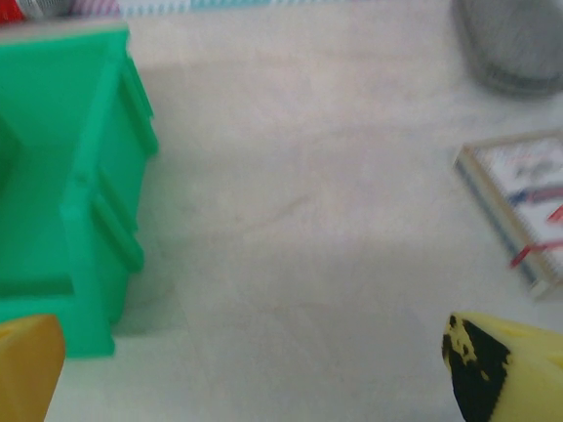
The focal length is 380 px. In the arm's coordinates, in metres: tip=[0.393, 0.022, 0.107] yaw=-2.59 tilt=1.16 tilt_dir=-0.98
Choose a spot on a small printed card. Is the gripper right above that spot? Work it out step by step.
Small printed card: pixel (524, 202)
Going straight down, the gripper lands at: (274, 412)
Offset right in the picture ≈ 0.134 m
Offset up in the picture ≈ 0.086 m
Picture right, in the arm's axes = (cos(yaw), sin(yaw)) = (cos(-2.59), sin(-2.59)) = (-0.852, -0.524)
Picture up, in the arm's axes = (-sin(yaw), cos(yaw)) = (0.524, -0.852)
Move = offset right * picture right + offset up * picture up = 0.134 * (-0.852, -0.524) + 0.086 * (0.524, -0.852) = (-0.069, -0.143) m
Goal = tip + move = (0.393, 0.022) + (-0.069, -0.143) = (0.324, -0.121) m
Distance to move = sqrt((-0.069)^2 + (-0.143)^2) = 0.159 m
Lined up (within 0.02 m)? 0.159 >= 0.02, so no
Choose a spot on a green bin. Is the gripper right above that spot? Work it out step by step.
Green bin: pixel (26, 197)
Going straight down, the gripper lands at: (274, 412)
Offset right in the picture ≈ -0.160 m
Offset up in the picture ≈ 0.129 m
Picture right, in the arm's axes = (cos(yaw), sin(yaw)) = (cos(-2.59), sin(-2.59)) = (-0.852, -0.524)
Picture up, in the arm's axes = (-sin(yaw), cos(yaw)) = (0.524, -0.852)
Move = offset right * picture right + offset up * picture up = -0.160 * (-0.852, -0.524) + 0.129 * (0.524, -0.852) = (0.204, -0.026) m
Goal = tip + move = (0.393, 0.022) + (0.204, -0.026) = (0.597, -0.004) m
Distance to move = sqrt(0.204^2 + (-0.026)^2) = 0.206 m
Lined up (within 0.02 m)? 0.206 >= 0.02, so no
